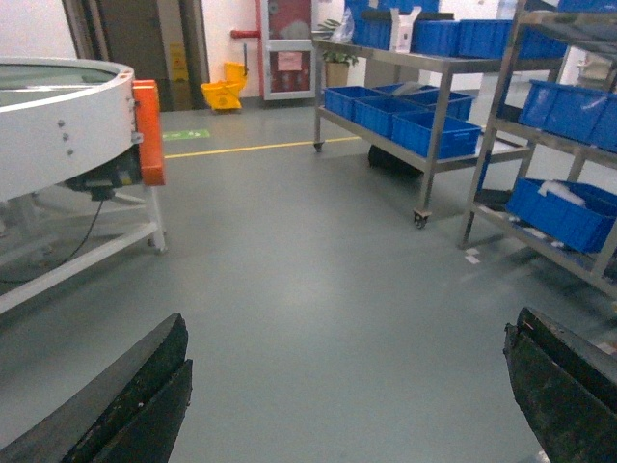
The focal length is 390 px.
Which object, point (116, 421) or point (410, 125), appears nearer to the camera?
point (116, 421)

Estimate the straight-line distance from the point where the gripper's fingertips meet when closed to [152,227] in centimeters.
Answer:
193.7

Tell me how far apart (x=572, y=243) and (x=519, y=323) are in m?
1.80

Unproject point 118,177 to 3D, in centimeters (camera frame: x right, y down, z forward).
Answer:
(-80.0, -25.4, 156.8)

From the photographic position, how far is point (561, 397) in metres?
0.08

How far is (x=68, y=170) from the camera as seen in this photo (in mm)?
1213

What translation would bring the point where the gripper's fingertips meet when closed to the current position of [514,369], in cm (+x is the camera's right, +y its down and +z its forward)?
(4.6, 1.3, 0.7)

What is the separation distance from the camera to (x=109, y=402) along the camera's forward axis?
2.78 inches

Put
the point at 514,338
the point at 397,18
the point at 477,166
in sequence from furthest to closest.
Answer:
the point at 397,18 > the point at 477,166 > the point at 514,338

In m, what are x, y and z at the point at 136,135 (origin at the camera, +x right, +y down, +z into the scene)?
(-0.718, -0.421, 1.551)

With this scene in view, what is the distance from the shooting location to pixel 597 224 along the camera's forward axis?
1507 mm

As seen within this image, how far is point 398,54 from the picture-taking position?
7.098 ft

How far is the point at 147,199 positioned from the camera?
1.80 m

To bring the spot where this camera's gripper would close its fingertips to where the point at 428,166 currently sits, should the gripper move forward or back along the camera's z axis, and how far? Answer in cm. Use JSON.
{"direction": "forward", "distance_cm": 197.2}

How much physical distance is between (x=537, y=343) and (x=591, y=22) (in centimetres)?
166.7

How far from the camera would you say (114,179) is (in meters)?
1.57

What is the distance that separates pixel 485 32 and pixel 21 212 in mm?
2347

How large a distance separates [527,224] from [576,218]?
0.816 feet

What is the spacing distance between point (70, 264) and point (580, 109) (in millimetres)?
2040

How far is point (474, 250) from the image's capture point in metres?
2.05

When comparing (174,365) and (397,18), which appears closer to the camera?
(174,365)

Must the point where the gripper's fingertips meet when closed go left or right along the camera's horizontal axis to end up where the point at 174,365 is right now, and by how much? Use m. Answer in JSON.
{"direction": "left", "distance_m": 0.042}

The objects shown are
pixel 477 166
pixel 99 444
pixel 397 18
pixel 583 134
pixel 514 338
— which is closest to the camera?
pixel 99 444

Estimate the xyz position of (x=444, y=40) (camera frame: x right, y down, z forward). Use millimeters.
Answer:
(713, -1120, 2159)

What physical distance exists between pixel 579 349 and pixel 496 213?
1.93m

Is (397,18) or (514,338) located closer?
(514,338)

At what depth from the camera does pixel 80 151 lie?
1.24 meters
